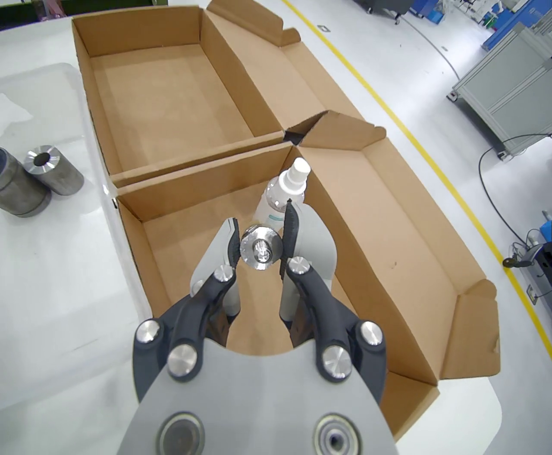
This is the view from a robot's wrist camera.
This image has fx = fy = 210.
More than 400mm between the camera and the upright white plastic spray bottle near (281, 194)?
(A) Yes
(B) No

B

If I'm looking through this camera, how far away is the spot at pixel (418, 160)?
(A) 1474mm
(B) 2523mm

A

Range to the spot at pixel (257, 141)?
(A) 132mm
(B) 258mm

B

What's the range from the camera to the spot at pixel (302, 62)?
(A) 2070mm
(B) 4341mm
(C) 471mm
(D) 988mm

C

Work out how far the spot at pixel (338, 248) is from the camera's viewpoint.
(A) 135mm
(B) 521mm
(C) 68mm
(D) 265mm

D

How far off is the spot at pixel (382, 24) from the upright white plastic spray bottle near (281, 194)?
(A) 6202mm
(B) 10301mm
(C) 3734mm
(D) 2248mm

C

